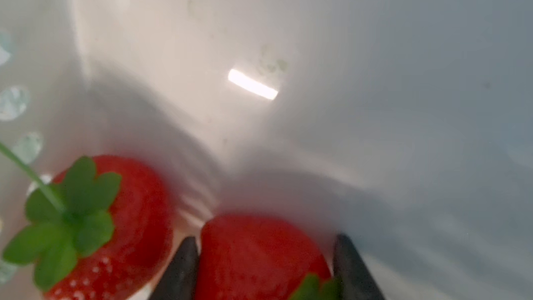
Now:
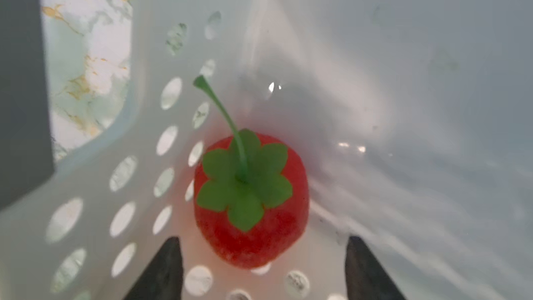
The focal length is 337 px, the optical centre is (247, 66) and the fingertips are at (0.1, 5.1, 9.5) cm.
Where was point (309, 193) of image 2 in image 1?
[185, 211]
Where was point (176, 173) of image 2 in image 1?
[5, 219]
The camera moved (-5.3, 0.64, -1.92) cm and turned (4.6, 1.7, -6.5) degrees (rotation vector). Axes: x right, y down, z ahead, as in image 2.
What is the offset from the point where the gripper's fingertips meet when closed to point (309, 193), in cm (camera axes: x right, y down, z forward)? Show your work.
Match in image 1: (185, 211)
Lens distortion: small
Without the rotation = (185, 211) rotated by (-4.6, -1.7, 6.5) degrees = (154, 236)
Disparity in x = 154 - 309 = -155 px
Pixels from centre = 154 - 247 = -93 px
Depth = (focal length · move right - pixels from centre · move ahead) / disparity = (337 · (-5.3) - (-93) · (-1.92)) / (-155) = (-1786.1 - 178.56) / (-155) = -1964.66 / (-155) = 12.7 cm
Right of the camera ≈ 2.3 cm
Down from the camera ≈ 4.5 cm
From the fingertips = (right, down, depth) - fingertips = (2.3, 4.5, 12.7) - (0.1, 5.1, 9.5) = (2.2, -0.6, 3.2) cm
Between the fingers? no
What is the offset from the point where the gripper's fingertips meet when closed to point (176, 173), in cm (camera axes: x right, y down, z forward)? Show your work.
Match in image 1: (5, 219)
Lens distortion: small
Without the rotation = (5, 219) rotated by (-4.6, -1.7, 6.5) degrees = (-39, 226)
Disparity in x = -39 - 176 = -215 px
Pixels from centre = -39 - 247 = -286 px
Depth = (focal length · move right - pixels from centre · move ahead) / disparity = (337 · (-5.3) - (-286) · (-1.92)) / (-215) = (-1786.1 - 549.12) / (-215) = -2335.22 / (-215) = 10.9 cm
Right of the camera ≈ -2.3 cm
Down from the camera ≈ 3.2 cm
From the fingertips = (right, down, depth) - fingertips = (-2.3, 3.2, 10.9) - (0.1, 5.1, 9.5) = (-2.4, -1.9, 1.4) cm
Between the fingers? no
